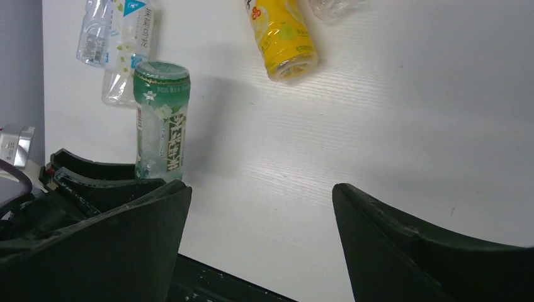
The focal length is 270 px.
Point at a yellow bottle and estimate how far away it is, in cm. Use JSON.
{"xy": [286, 47], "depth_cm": 32.1}
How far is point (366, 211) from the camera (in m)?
0.099
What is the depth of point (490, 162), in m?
0.323
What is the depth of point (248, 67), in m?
0.416
